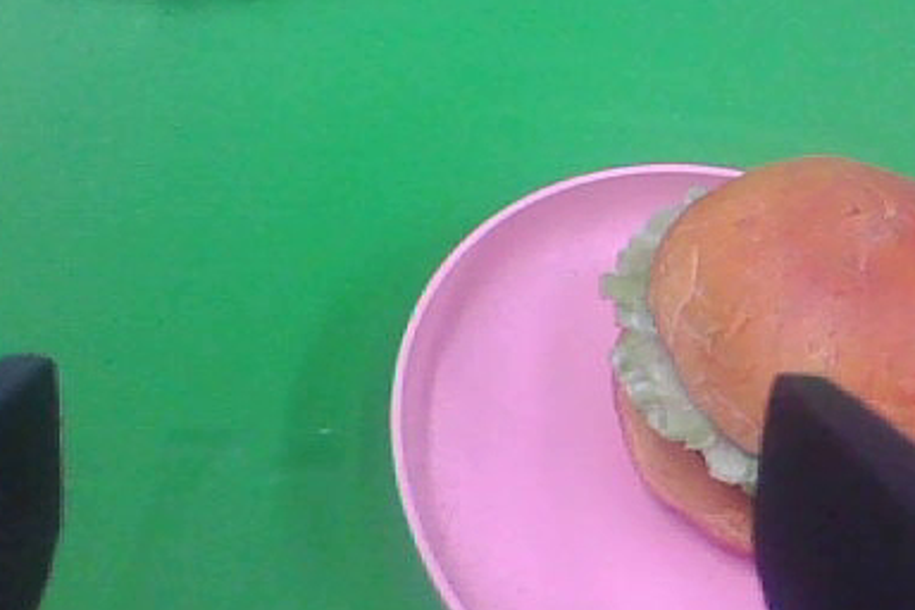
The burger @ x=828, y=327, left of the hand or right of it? right
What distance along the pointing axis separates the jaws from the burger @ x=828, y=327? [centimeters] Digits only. 17.0
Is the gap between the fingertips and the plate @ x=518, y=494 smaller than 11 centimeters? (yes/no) no
